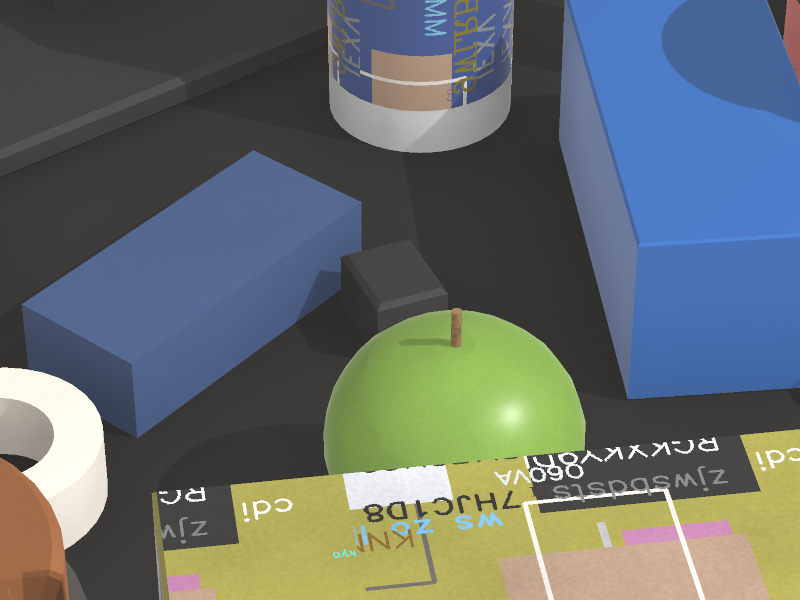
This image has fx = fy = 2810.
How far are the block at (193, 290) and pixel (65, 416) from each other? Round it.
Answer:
approximately 5 centimetres
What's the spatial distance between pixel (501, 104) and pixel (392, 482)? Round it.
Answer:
approximately 39 centimetres
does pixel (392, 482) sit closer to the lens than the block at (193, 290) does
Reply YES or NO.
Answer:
YES
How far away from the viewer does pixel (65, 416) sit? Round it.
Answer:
approximately 72 centimetres
